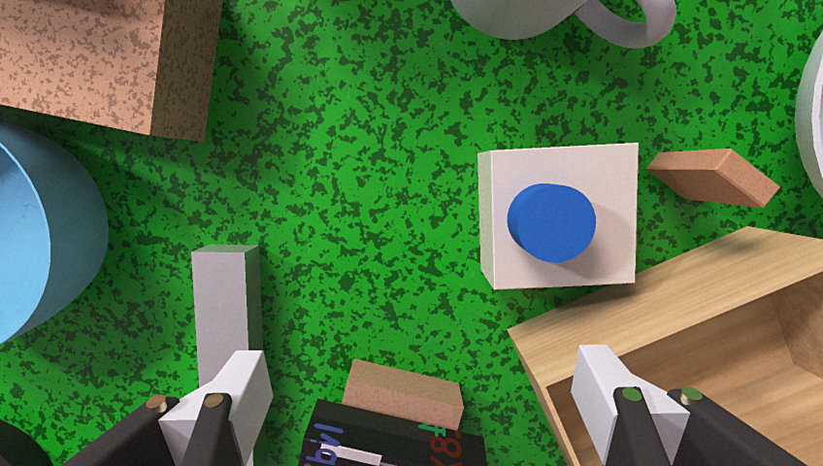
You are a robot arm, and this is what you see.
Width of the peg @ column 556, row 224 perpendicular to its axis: 3 cm
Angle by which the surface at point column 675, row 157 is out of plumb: 0 deg
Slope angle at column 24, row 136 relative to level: 83 deg
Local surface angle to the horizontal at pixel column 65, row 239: 88 deg
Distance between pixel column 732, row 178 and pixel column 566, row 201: 7 cm
